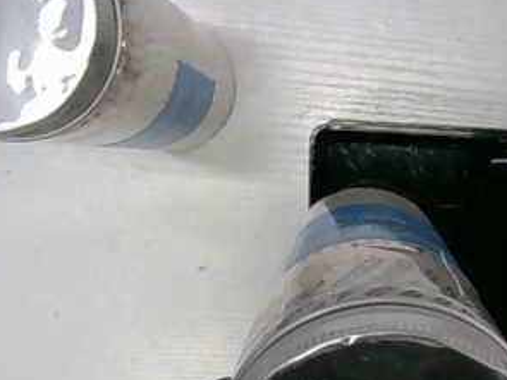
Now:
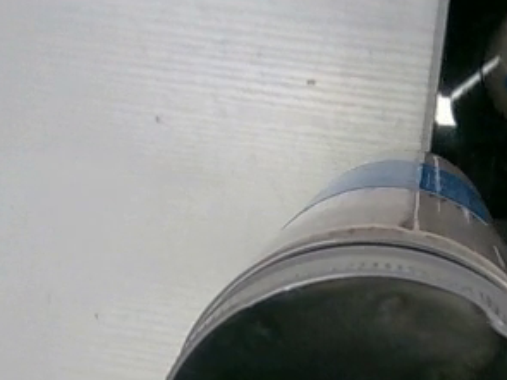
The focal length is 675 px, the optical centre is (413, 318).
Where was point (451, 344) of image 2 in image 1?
moved
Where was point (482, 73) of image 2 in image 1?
hidden
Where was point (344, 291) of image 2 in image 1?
moved
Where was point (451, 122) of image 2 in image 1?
hidden
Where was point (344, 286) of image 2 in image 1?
moved
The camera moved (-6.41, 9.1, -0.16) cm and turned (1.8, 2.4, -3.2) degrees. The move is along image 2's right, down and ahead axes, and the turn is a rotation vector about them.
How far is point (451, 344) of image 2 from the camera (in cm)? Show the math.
Match in image 1: it moved, so can't triangulate
Depth by eye ≈ 7.9 cm
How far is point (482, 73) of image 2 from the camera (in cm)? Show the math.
Match in image 1: hidden, so can't triangulate
Depth by eye ≈ 31.9 cm
